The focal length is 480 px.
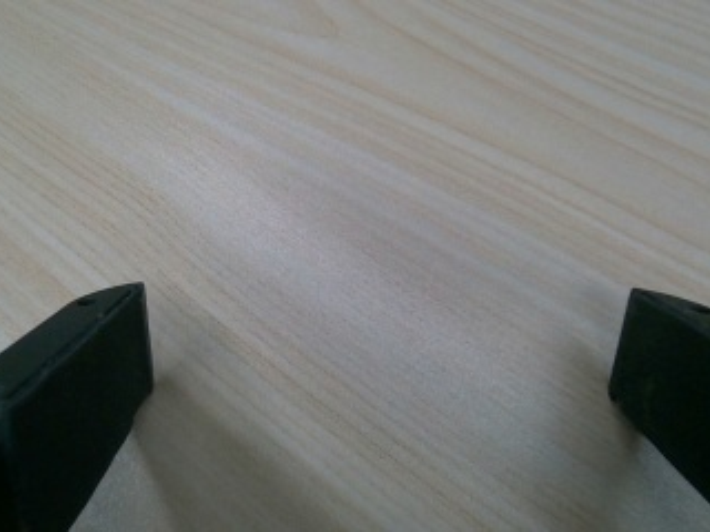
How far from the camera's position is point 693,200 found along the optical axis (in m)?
0.122

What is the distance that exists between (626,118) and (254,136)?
3.98 inches

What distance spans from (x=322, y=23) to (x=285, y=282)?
0.290ft

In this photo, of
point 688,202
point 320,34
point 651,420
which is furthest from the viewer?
point 320,34

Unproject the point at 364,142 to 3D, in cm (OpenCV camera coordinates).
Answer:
(0.2, -3.2, 12.7)

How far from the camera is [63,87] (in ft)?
0.433

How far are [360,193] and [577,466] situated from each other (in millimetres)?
74

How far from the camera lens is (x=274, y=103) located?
132 millimetres

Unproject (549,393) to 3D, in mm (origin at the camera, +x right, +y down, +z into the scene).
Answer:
(39, 26, 99)

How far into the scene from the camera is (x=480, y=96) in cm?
13.6

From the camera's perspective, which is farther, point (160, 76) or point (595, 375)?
point (160, 76)

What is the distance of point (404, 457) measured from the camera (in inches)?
3.63

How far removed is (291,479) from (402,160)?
8.0 centimetres

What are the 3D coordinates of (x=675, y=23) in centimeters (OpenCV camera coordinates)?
(9.9, -7.5, 15.2)

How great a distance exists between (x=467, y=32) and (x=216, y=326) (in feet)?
0.379

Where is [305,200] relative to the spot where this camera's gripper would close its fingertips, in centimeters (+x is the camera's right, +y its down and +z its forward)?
(-1.6, -2.2, 0.5)

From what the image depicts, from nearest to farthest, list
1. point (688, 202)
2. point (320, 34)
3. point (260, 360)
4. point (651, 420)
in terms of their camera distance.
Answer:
point (651, 420) → point (260, 360) → point (688, 202) → point (320, 34)

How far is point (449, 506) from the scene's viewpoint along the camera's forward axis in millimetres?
89

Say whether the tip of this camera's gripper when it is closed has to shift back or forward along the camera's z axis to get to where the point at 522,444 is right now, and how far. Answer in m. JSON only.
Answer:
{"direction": "back", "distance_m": 0.018}

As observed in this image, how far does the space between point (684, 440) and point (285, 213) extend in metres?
0.087

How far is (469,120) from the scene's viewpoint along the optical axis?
13.2cm

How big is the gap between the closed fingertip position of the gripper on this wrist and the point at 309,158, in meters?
0.039

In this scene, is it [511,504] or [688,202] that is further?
[688,202]

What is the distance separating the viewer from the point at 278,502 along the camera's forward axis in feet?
0.287

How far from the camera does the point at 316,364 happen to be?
10.0 cm

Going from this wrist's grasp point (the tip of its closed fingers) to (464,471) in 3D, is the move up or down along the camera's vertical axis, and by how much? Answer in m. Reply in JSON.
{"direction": "down", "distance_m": 0.032}

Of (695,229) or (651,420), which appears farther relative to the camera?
(695,229)
